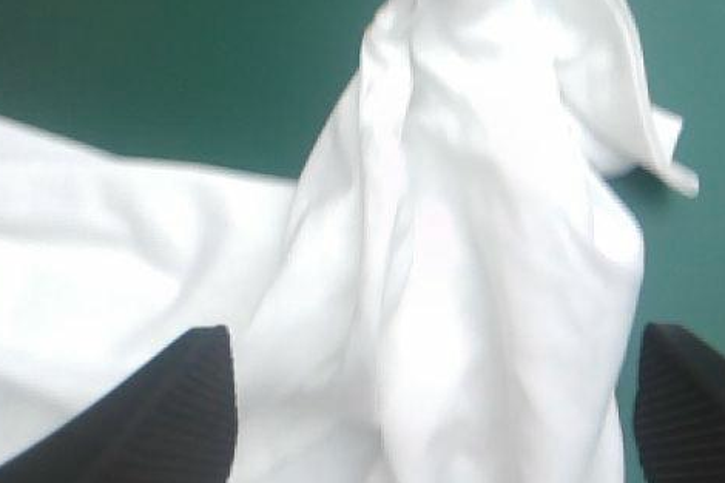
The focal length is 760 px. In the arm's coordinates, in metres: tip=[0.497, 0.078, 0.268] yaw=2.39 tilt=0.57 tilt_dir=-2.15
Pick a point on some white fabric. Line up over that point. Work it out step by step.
White fabric: at (424, 298)
Going straight down, the gripper lands at: (468, 352)
Gap right in the picture ≈ -0.017 m
Gap up in the picture ≈ 0.020 m
Picture right, in the arm's axes = (cos(yaw), sin(yaw)) = (cos(2.39), sin(2.39)) = (-0.731, 0.683)
Picture up, in the arm's axes = (-sin(yaw), cos(yaw)) = (-0.683, -0.731)
Move = gap right * picture right + gap up * picture up = -0.017 * (-0.731, 0.683) + 0.020 * (-0.683, -0.731) = (-0.001, -0.026) m
New position = tip + move = (0.497, 0.078) + (-0.001, -0.026) = (0.496, 0.052) m
Length of the move = sqrt((-0.001)^2 + (-0.026)^2) = 0.026 m
Lined up before moving (within 0.02 m)? 0.026 >= 0.02, so no
